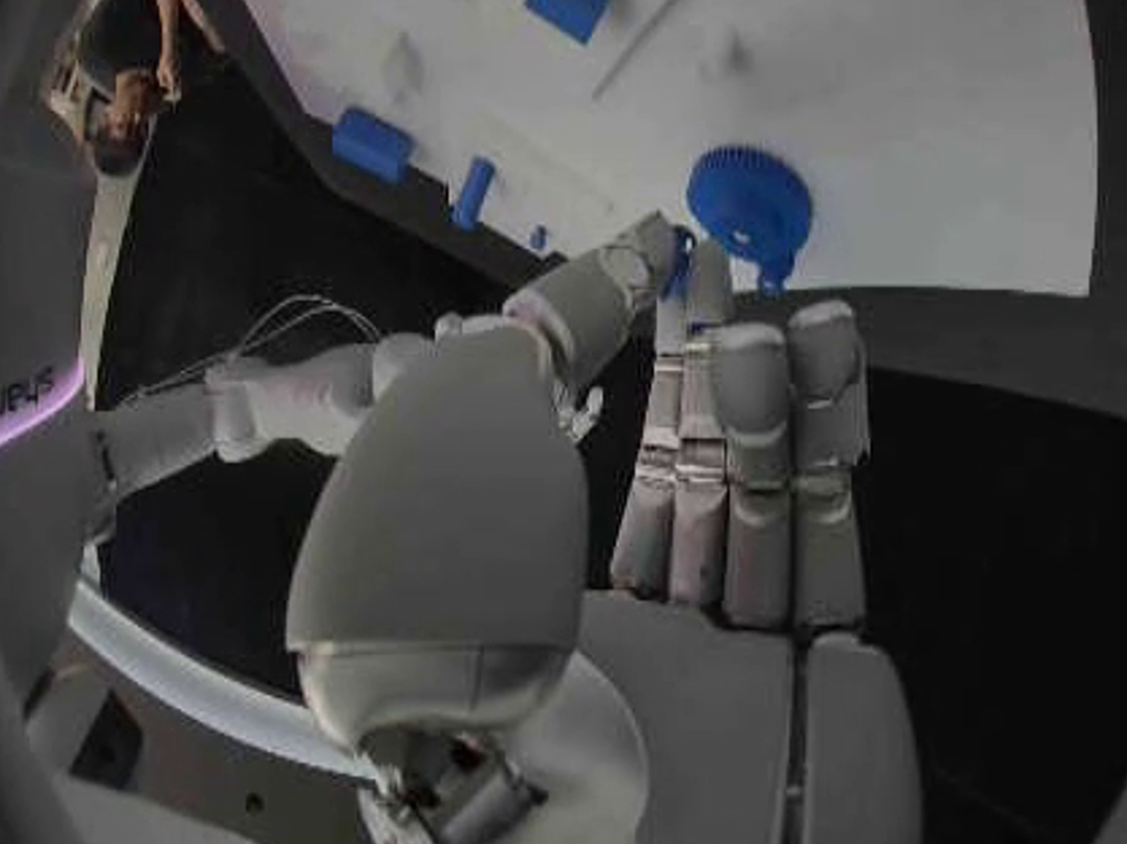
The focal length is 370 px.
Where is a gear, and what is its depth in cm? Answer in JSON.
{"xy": [747, 209], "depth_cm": 14.4}
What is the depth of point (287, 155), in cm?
90.2
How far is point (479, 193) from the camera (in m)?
0.211
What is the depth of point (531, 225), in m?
0.297
